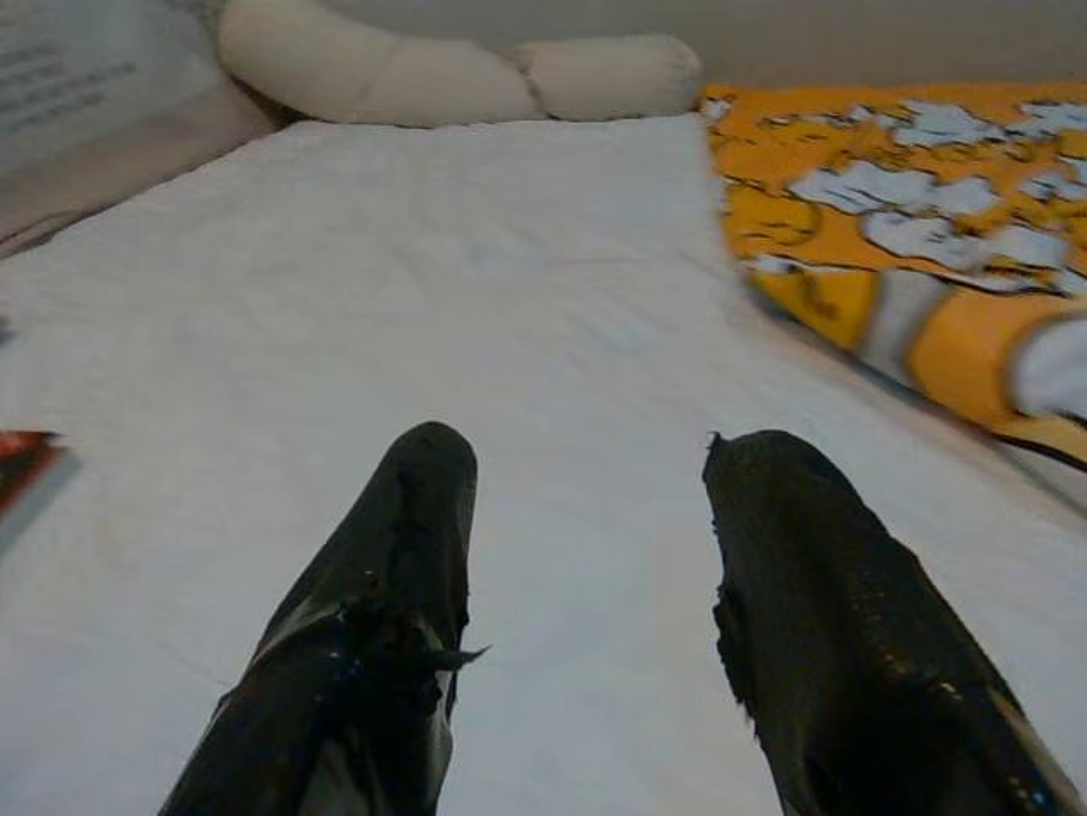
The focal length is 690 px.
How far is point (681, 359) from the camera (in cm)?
48.0
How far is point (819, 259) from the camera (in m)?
0.578
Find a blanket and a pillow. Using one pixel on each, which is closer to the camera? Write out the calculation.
Blanket: at (907, 220), depth ≈ 63.7 cm
Pillow: at (605, 77), depth ≈ 102.3 cm
Depths: 63.7 < 102.3
Closer: blanket
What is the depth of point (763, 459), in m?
0.089
